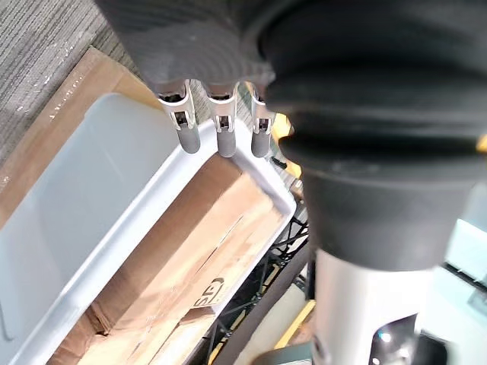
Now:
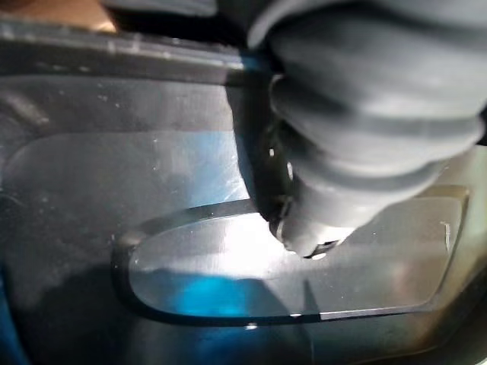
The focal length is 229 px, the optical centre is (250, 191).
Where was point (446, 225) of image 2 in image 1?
out of view
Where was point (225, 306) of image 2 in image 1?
out of view
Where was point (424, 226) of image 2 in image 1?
out of view
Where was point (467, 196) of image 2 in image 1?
out of view
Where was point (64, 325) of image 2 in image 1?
out of view
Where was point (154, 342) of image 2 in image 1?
out of view
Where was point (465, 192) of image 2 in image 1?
out of view
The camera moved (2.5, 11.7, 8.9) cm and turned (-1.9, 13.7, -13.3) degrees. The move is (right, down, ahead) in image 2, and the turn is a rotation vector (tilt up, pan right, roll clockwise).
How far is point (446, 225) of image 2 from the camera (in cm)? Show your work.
Match in image 1: out of view, so can't triangulate
Estimated depth ~ 12.5 cm
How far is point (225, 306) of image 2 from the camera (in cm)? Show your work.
Match in image 1: out of view, so can't triangulate
Estimated depth ~ 12.4 cm
